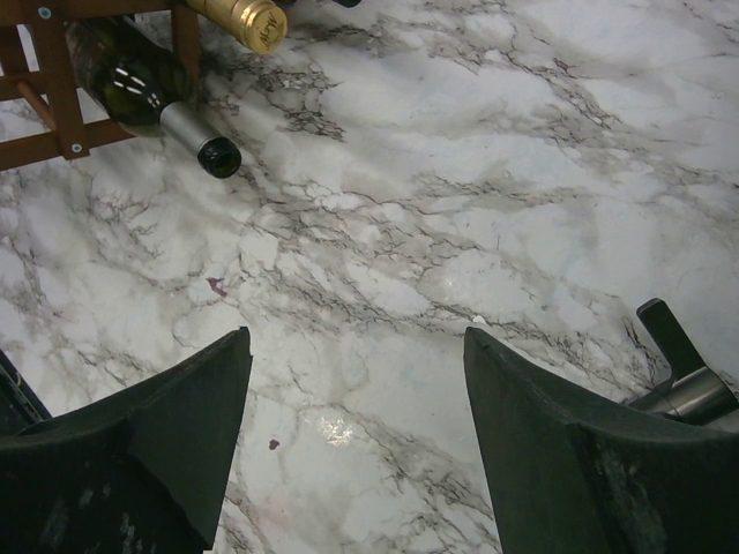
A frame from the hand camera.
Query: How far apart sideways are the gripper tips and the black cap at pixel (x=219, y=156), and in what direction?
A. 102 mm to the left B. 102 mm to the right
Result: A
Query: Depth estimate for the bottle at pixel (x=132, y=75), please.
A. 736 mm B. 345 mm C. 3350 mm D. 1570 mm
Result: B
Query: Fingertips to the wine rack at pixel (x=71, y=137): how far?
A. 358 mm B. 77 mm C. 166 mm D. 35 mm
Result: A
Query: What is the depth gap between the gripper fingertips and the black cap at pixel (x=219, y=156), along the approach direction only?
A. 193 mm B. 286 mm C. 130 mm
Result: A
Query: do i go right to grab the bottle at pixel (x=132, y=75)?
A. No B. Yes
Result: A
